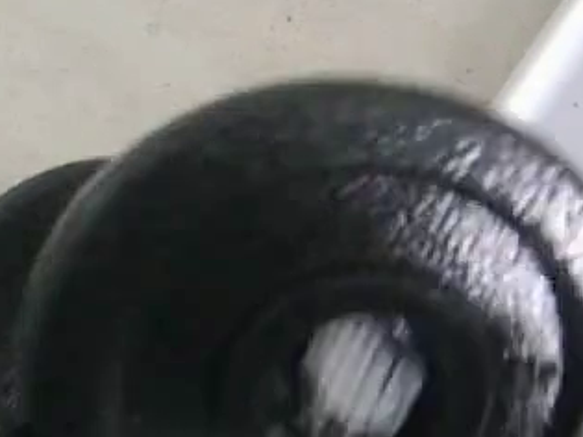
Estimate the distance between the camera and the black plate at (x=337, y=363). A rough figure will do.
Maybe 10 cm.
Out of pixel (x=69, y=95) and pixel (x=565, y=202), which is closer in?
Pixel (x=565, y=202).
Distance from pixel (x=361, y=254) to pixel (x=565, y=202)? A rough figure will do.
I'd say 2 cm.
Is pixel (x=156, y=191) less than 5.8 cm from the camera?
no
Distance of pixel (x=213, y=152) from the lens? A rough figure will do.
About 10 cm from the camera.
